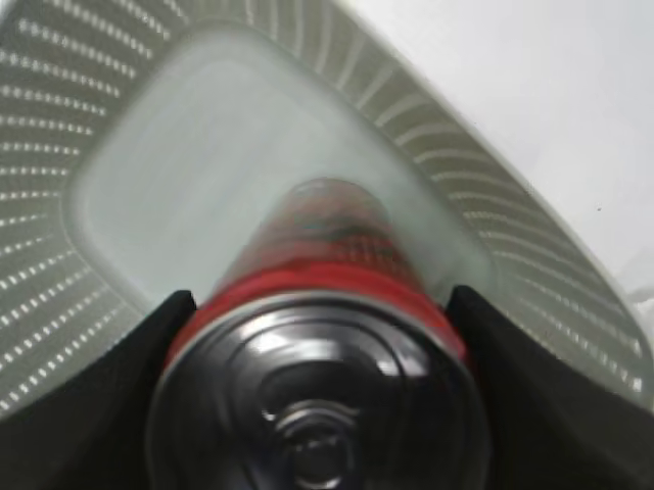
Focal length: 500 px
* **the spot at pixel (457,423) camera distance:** 80 millimeters
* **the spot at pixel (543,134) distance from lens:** 213 millimeters
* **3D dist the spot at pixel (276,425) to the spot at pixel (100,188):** 171 millimeters
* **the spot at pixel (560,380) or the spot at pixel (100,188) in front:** The spot at pixel (560,380)
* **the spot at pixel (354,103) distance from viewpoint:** 203 millimeters
